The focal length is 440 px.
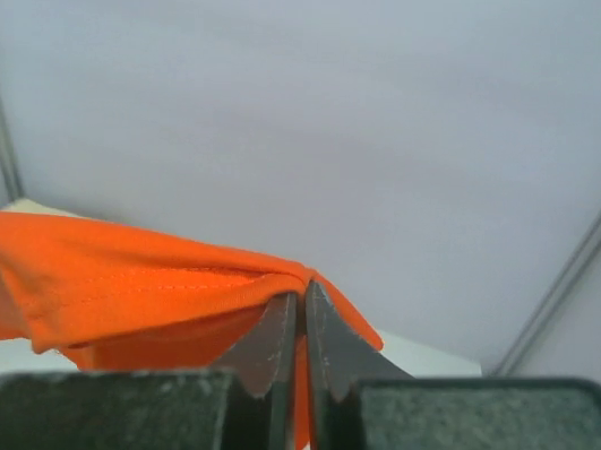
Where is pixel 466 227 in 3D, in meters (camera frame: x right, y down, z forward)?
(0.301, 0.005, 0.793)

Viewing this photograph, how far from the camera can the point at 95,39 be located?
81.2 cm

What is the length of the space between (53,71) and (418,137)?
2.347 ft

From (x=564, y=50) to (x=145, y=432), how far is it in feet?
2.420

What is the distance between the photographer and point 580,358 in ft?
2.172

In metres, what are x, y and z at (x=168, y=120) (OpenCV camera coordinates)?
(-0.256, -0.202, 0.858)

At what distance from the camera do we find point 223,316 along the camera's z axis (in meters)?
0.133

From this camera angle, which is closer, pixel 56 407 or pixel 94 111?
pixel 56 407

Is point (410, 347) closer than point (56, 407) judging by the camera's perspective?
No

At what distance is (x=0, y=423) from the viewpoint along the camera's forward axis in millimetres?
31

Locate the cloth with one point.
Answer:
[144, 286]

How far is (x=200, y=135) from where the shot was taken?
2.807ft

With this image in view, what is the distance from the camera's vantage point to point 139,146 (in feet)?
2.994

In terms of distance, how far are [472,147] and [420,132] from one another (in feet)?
0.285

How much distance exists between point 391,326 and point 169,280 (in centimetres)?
89.1

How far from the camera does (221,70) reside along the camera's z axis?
2.535 feet

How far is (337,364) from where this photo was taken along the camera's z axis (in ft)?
0.258
